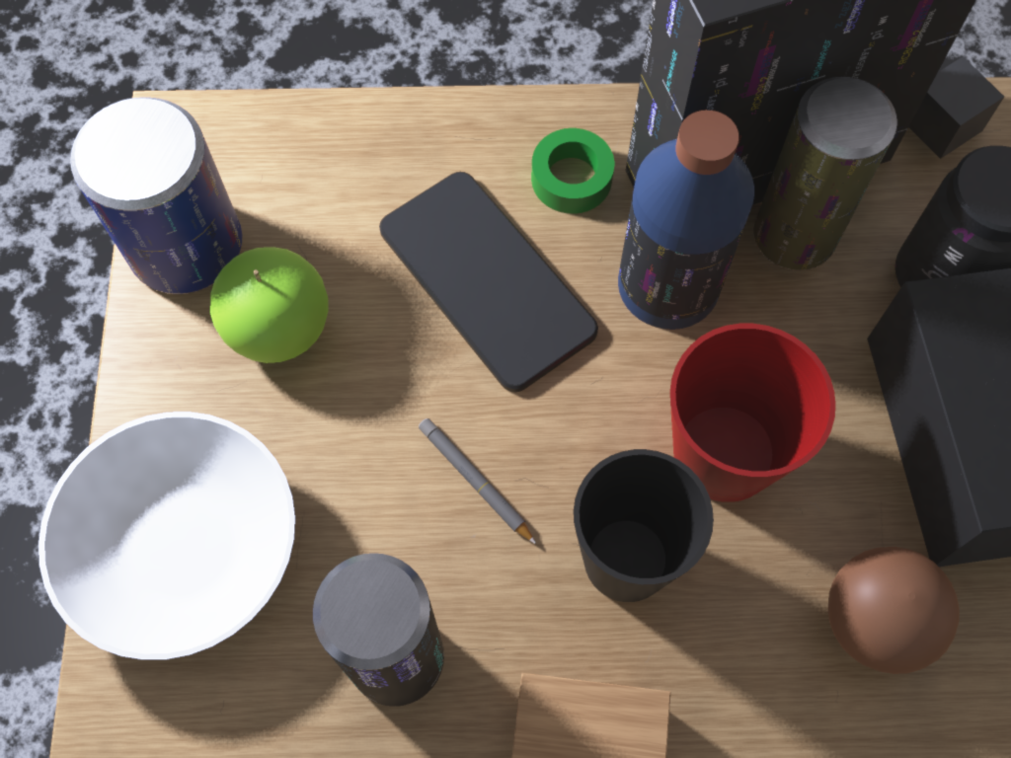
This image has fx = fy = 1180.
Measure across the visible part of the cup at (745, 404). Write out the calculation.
Real span ≈ 9.0 cm
Endpoints: (674, 449), (818, 359)
Span in pixels = √((818 − 674)² + (449 − 359)²) = 170 px
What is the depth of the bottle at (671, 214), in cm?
64.2
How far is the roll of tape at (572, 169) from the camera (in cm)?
77.7
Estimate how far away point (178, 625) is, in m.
0.65
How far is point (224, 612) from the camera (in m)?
0.65
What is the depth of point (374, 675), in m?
0.54
